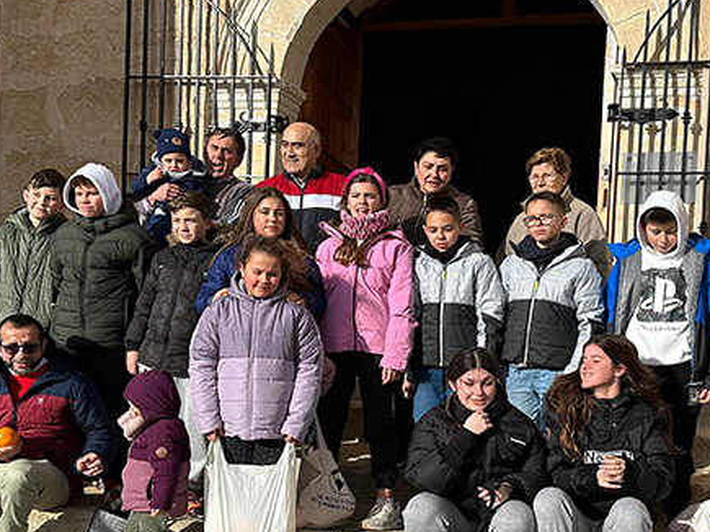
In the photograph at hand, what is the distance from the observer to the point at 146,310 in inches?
157

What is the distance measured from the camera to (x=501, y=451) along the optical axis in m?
3.40

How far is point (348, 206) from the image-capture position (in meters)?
3.97

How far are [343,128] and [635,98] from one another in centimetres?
238

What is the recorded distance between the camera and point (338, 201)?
421cm

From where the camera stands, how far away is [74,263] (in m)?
4.15

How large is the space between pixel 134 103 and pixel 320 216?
1.86 meters

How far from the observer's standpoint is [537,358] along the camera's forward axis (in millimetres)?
3779

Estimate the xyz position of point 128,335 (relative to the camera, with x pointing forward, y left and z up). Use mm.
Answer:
(4008, 849, -259)

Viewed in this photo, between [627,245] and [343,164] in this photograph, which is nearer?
[627,245]

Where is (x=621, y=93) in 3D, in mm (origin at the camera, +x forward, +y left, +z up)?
(4955, -1280, 828)

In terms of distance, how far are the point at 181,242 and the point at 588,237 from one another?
1.64m

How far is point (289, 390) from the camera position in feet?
11.8

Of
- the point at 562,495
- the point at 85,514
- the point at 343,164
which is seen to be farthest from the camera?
the point at 343,164

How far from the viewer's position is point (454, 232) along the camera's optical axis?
3.85m

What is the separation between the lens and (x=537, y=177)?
4.06 metres

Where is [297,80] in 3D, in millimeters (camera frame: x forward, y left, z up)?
(5649, 304, 999)

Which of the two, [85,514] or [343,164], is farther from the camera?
[343,164]

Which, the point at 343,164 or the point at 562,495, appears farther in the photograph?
the point at 343,164

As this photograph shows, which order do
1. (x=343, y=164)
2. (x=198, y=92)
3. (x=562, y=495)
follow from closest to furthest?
(x=562, y=495)
(x=198, y=92)
(x=343, y=164)

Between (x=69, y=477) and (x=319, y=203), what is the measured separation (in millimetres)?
1412

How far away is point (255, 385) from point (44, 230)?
1.33m

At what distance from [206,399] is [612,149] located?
2.43 m
